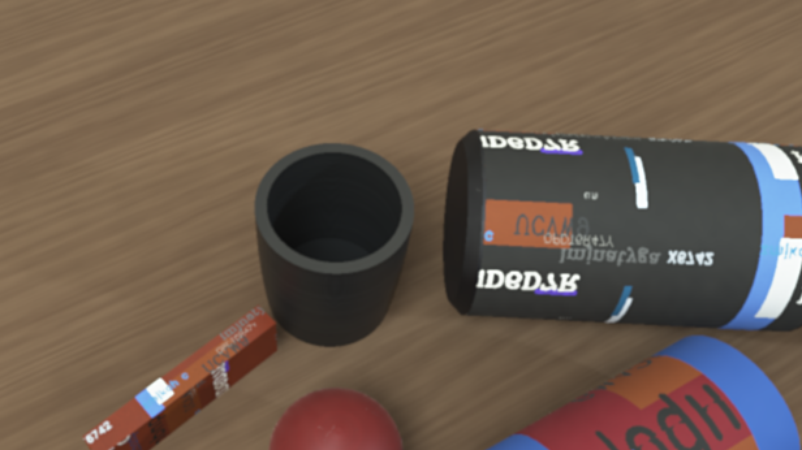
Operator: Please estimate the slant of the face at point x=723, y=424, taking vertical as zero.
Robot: around 78°
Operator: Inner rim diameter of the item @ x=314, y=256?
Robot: around 4.4 centimeters
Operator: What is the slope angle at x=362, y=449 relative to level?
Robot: around 24°
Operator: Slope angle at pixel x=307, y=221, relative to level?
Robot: around 86°
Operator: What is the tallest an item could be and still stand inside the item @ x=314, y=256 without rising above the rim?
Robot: around 5.1 centimeters
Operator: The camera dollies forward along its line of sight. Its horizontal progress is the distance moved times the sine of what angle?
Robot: around 35°
